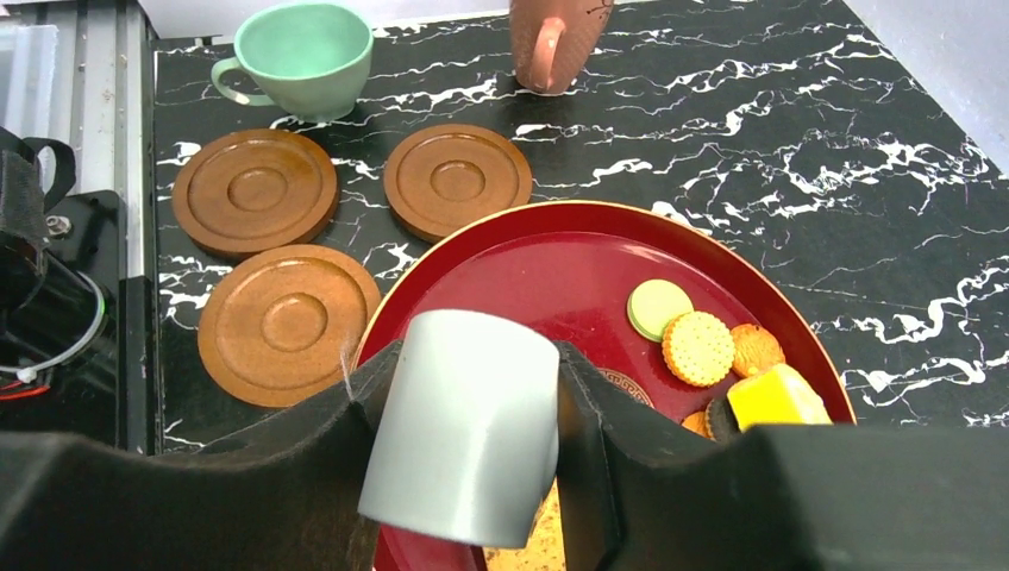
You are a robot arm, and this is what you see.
Input: Considering the gripper fingers open to 70 millimeters, is the round yellow biscuit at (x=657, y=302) narrow enough to fit between them? Return JSON.
Output: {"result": true}
Input: which way does the tray at (x=544, y=267) need to move to get to the teal cup? left or right? Return JSON.
Output: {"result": "left"}
Input: Taking the teal cup as reference, does the round yellow biscuit lie to the right or left of it in the picture? Return JSON.
Output: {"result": "right"}
Input: In the image, going from the round yellow biscuit to the teal cup, is the direction up or down? Return JSON.
Output: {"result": "up"}
